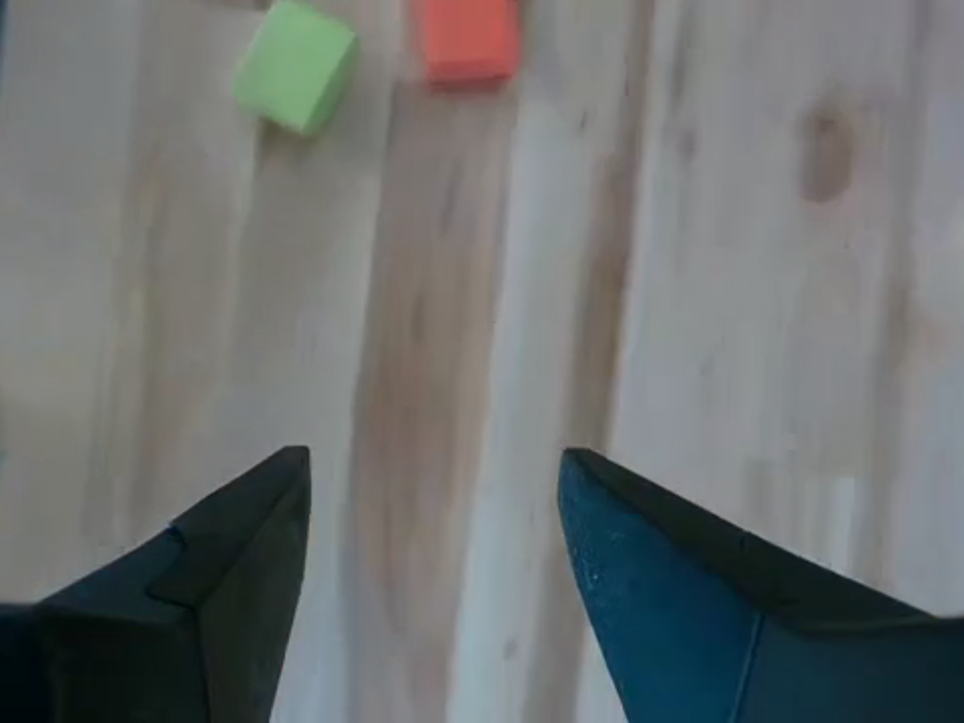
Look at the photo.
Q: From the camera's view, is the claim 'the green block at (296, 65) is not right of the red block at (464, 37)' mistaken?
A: no
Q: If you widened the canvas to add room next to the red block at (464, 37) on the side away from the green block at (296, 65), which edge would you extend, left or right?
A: right
